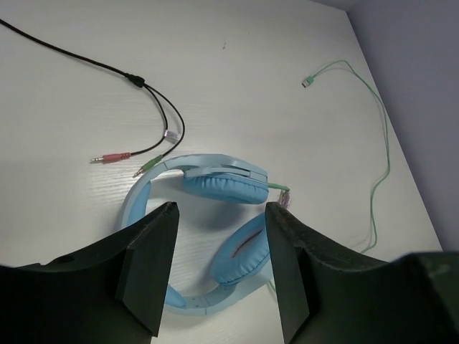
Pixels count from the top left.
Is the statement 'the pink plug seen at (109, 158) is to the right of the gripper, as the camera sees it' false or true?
false
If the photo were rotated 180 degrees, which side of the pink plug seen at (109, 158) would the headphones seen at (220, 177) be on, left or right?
left
